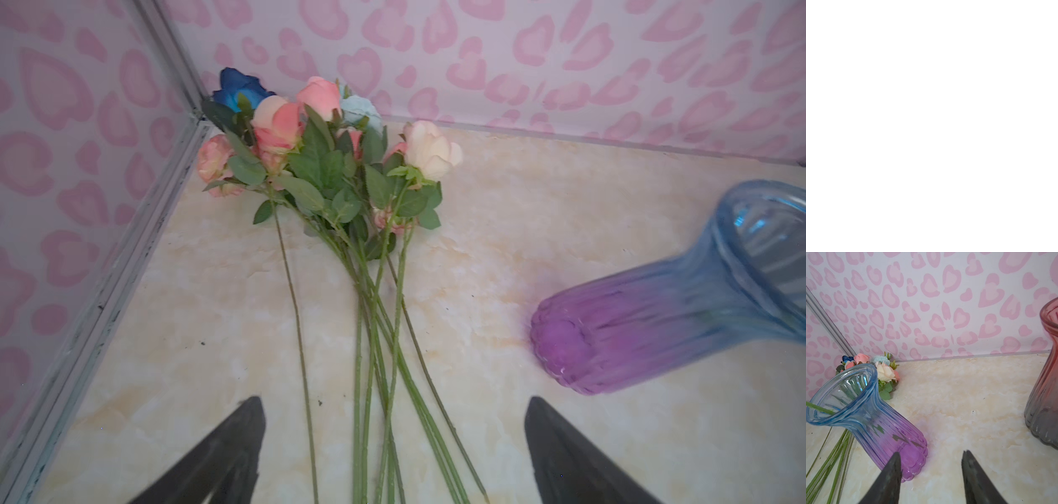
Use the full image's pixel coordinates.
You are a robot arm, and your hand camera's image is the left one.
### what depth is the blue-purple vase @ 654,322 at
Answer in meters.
0.214

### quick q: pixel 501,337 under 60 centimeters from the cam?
Yes

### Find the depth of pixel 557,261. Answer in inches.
15.6

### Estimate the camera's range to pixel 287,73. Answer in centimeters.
47.7

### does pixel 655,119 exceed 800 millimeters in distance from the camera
No

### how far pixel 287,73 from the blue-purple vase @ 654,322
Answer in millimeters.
567

